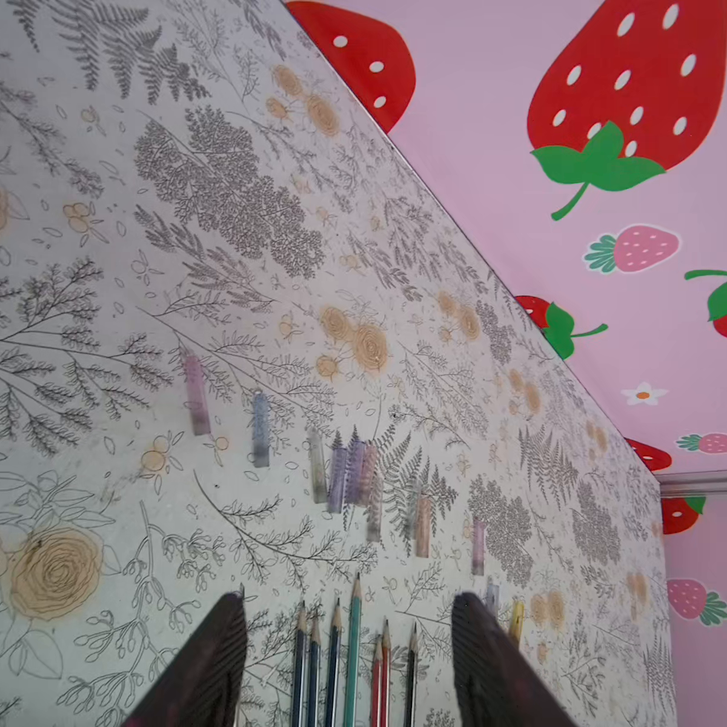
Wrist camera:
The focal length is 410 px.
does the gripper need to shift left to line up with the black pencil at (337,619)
yes
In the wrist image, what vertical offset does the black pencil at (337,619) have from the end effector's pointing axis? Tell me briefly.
7 inches down.
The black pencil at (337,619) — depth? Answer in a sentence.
It's about 11 inches away.
